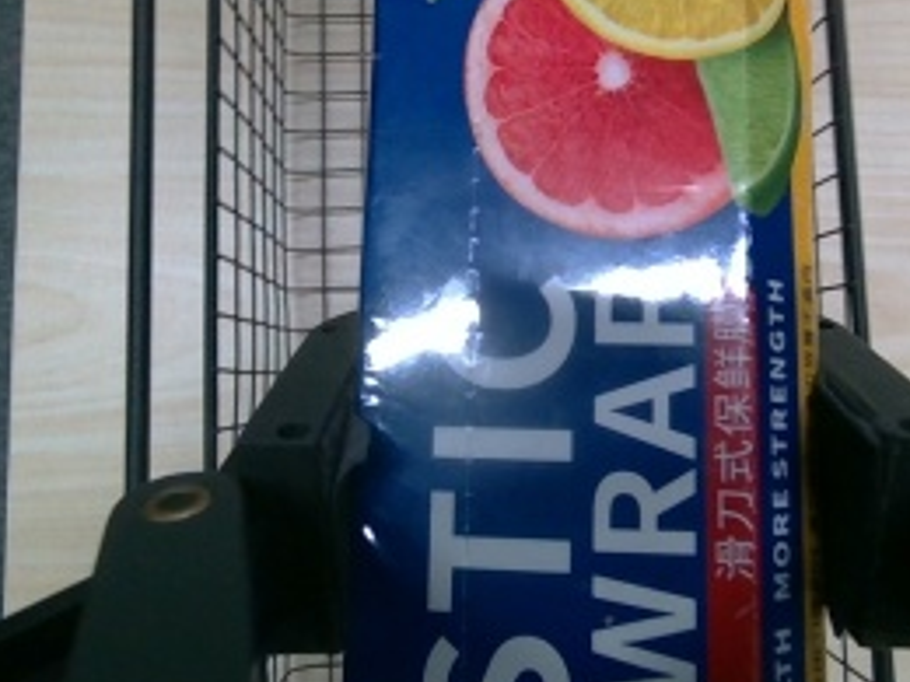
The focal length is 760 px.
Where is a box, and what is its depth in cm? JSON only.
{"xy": [607, 491], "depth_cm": 6.8}
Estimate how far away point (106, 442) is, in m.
0.233
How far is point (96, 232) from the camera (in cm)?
23.9
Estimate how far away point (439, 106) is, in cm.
7.4
